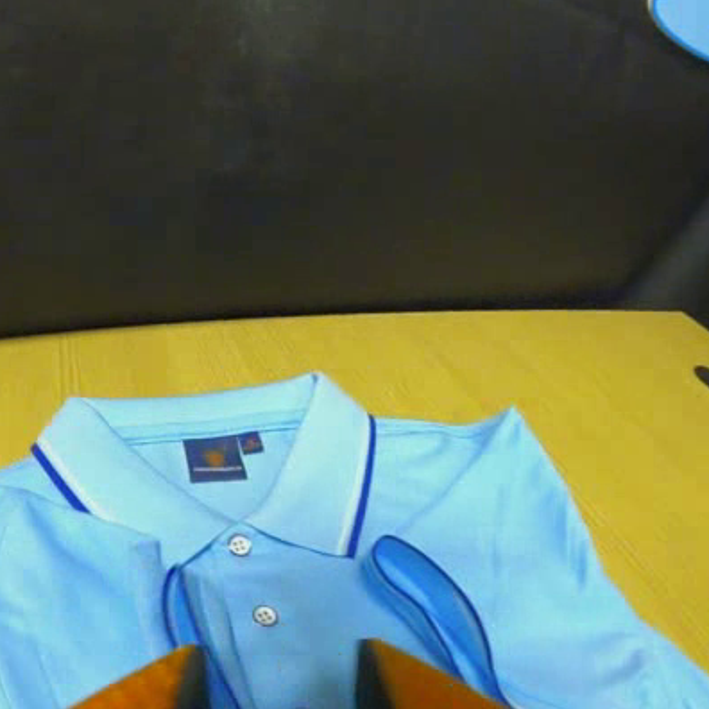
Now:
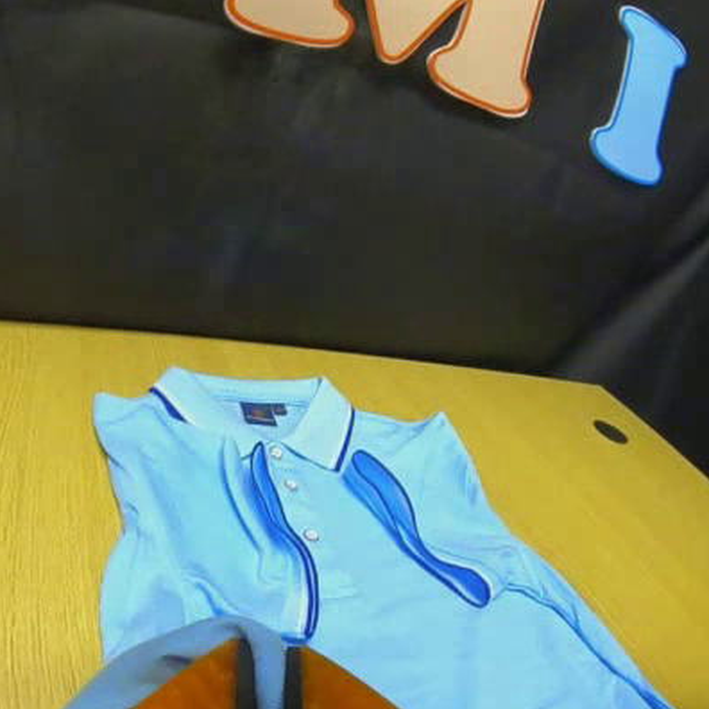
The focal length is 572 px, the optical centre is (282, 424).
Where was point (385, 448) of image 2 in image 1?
[431, 488]
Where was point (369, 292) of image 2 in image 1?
[375, 223]
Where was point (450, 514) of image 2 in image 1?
[547, 605]
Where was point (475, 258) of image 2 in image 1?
[521, 160]
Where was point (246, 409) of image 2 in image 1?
[193, 453]
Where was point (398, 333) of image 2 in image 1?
[426, 278]
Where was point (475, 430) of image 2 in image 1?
[559, 417]
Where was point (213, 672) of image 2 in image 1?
on the gripper
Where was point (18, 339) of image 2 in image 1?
out of view
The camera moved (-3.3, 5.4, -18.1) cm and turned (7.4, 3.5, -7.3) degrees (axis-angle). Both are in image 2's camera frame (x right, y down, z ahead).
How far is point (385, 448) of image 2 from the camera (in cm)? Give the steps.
Same point in image 1: (431, 488)
Lens distortion: too large to triangulate
Depth by eye: about 43.7 cm
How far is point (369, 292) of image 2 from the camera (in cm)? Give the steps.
Same point in image 1: (375, 223)
Lens distortion: too large to triangulate
Depth by eye: about 55.0 cm
